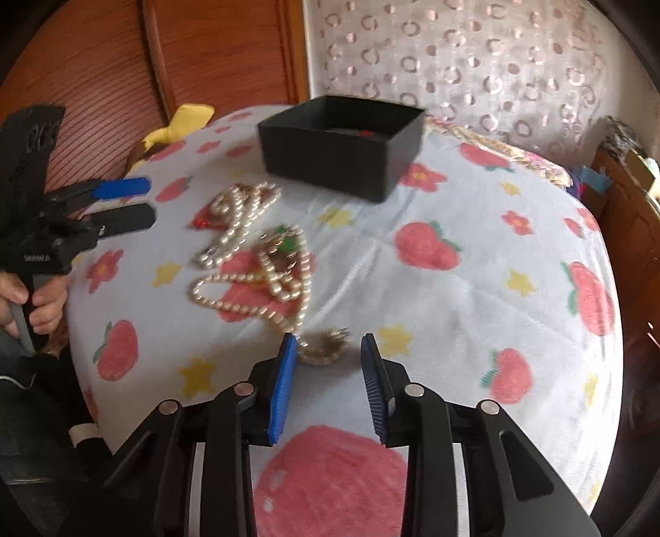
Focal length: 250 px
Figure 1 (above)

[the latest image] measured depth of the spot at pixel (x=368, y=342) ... 4 inches
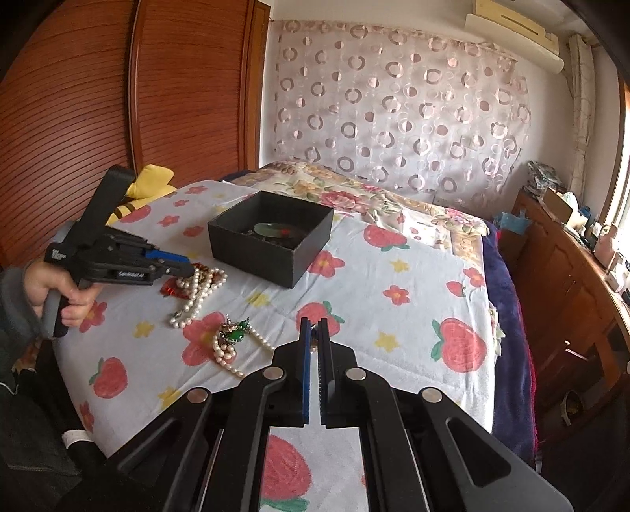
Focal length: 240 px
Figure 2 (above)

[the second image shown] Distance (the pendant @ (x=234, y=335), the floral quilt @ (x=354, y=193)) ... 47 inches
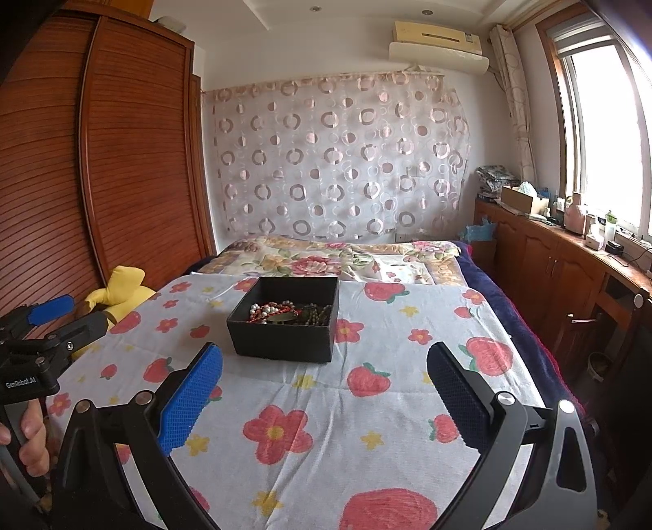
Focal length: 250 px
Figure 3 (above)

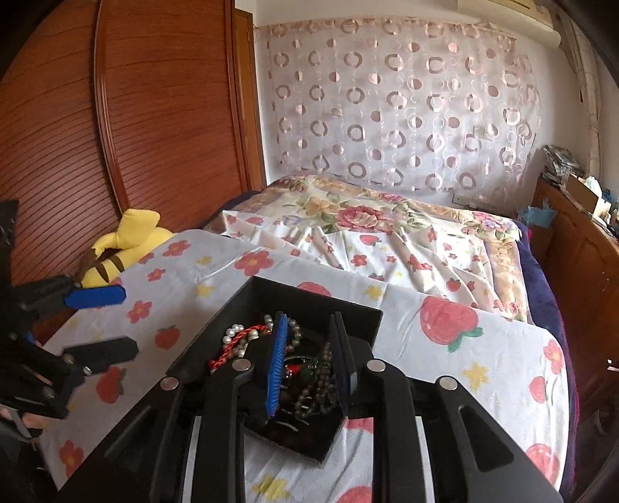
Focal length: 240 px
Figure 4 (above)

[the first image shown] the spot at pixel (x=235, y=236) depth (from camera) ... 7 inches
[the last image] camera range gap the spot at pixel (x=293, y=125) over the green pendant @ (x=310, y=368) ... 67 inches
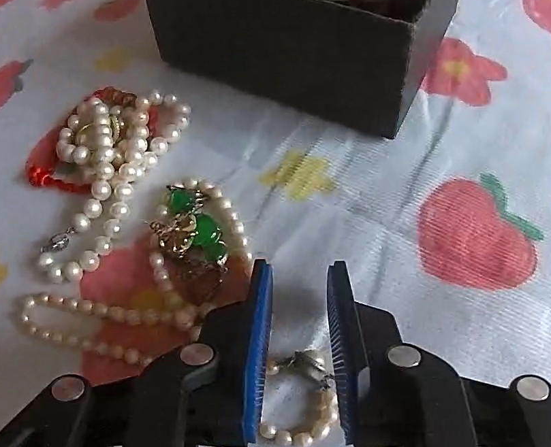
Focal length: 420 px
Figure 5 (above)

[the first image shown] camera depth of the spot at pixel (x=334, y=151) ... 7 inches
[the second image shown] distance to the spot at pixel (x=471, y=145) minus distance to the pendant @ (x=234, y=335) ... 49 inches
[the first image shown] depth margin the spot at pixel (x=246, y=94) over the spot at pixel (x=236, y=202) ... 27 inches
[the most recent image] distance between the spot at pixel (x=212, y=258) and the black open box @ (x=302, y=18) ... 4 inches
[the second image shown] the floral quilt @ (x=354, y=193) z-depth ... 50 inches
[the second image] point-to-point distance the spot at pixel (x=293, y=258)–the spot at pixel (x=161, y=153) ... 38 inches
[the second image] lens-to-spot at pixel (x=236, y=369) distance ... 8 inches
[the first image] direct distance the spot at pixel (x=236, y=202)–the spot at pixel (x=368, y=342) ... 6 inches
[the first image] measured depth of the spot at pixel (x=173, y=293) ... 6 inches
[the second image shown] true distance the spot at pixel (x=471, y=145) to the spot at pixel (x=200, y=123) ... 75 inches
